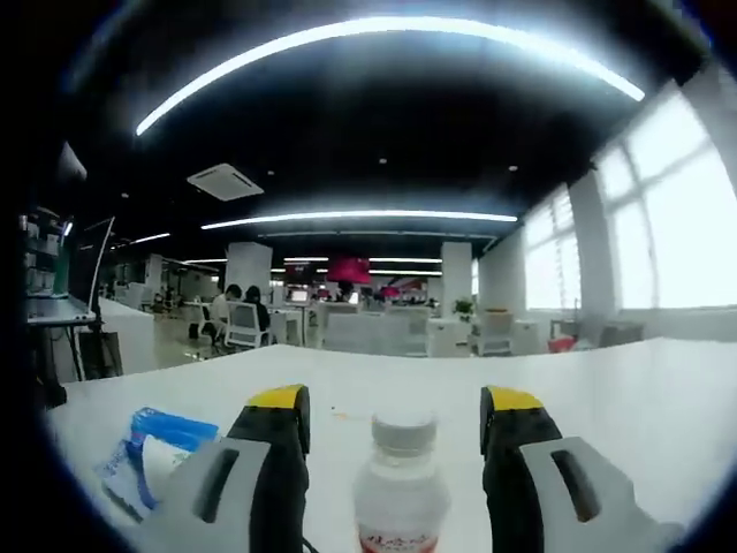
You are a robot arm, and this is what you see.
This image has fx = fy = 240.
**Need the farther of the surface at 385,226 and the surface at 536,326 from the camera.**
The surface at 385,226

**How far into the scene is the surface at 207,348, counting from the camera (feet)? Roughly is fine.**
10 feet

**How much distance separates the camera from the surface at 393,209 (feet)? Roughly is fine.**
14 feet

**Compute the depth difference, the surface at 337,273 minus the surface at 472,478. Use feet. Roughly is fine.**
10 feet

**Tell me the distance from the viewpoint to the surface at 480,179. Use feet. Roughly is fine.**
10 feet

